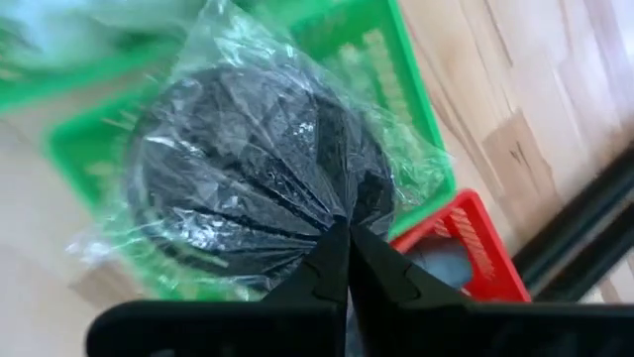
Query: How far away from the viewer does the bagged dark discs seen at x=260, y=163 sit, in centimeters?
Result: 12 centimeters
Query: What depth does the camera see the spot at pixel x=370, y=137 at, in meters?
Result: 0.12 meters
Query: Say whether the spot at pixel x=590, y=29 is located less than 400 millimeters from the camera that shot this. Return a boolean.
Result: true
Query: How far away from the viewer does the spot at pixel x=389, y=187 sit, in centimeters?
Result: 12 centimeters
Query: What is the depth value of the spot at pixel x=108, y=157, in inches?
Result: 5 inches
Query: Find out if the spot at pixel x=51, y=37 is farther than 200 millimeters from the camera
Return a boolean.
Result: false
